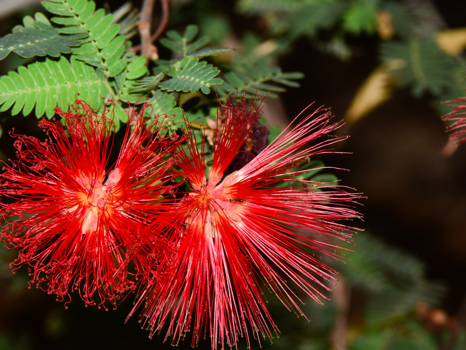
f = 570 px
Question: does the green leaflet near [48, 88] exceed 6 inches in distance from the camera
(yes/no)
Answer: No

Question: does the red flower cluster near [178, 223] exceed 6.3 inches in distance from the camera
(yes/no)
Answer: No

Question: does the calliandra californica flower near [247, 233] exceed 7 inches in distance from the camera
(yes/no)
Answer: No

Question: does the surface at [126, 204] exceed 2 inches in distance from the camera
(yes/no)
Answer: Yes

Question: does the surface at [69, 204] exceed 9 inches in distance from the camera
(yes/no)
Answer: No

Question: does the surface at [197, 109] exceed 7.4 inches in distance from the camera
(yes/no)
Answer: No

